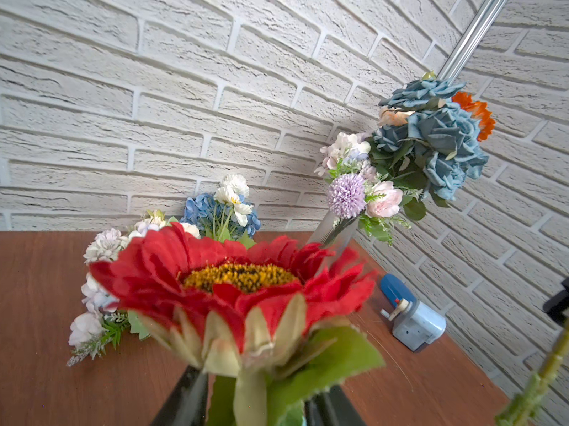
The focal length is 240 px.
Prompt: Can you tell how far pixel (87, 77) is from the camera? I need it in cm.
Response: 32.3

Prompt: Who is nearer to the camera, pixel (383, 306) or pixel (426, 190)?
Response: pixel (426, 190)

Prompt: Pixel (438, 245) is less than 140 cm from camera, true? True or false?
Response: true

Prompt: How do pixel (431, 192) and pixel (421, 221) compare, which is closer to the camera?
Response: pixel (431, 192)

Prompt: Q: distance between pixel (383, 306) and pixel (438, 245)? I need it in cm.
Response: 23.8

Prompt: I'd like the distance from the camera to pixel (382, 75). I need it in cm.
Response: 60.3

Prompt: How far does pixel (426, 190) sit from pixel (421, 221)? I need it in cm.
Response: 36.8

